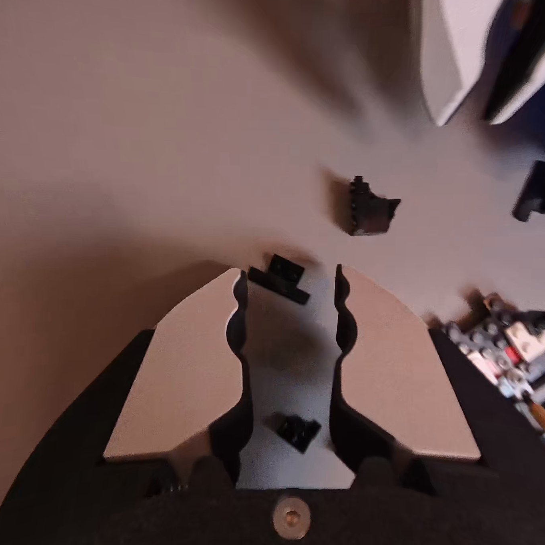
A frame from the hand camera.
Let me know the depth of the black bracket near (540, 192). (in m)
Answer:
Roughly 0.151 m.
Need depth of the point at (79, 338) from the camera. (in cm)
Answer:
It's about 15.9 cm away.
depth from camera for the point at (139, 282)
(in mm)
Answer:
Roughly 160 mm from the viewpoint.
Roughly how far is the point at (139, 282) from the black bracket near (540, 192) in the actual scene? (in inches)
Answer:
Roughly 7.8 in.
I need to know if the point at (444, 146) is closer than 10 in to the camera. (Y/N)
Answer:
Y
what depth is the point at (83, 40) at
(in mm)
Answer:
Around 174 mm.
